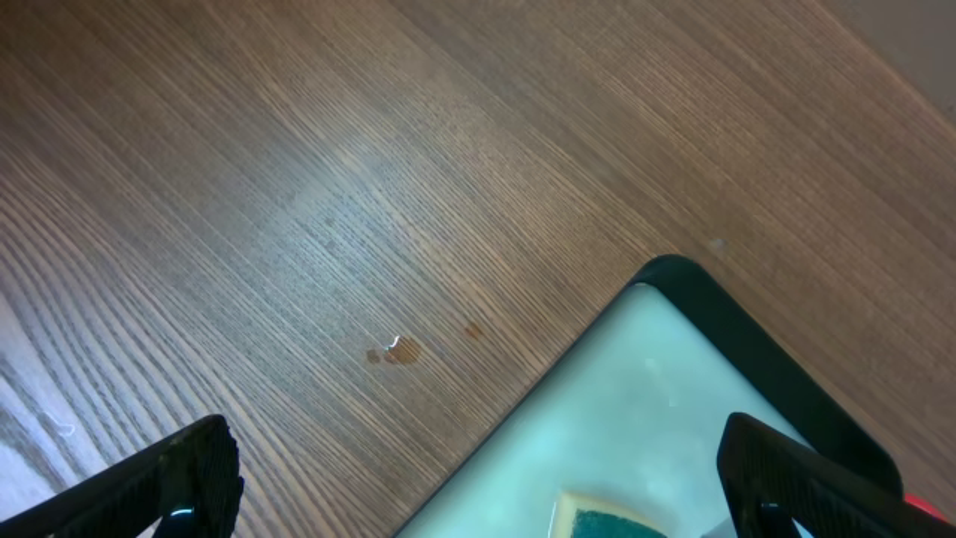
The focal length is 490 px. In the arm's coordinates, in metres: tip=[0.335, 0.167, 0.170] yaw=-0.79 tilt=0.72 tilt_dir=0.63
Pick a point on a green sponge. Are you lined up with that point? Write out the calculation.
Green sponge: pixel (592, 516)
Where the gripper would land, going straight down: (431, 411)
Offset right in the picture ≈ 0.080 m
Offset up in the picture ≈ -0.048 m
Picture right, in the arm's axes = (cos(yaw), sin(yaw)) = (cos(-0.79), sin(-0.79)) = (0.704, -0.710)
Picture up, in the arm's axes = (-sin(yaw), cos(yaw)) = (0.710, 0.704)
Move = offset right × picture right + offset up × picture up = 0.080 × (0.704, -0.710) + (-0.048) × (0.710, 0.704) = (0.022, -0.091) m
Target = tip + move = (0.335, 0.167) + (0.022, -0.091) = (0.357, 0.076) m
Distance to move = √(0.022² + (-0.091)²) = 0.094 m
Lined up (within 0.02 m)? 0.094 ≥ 0.02, so no
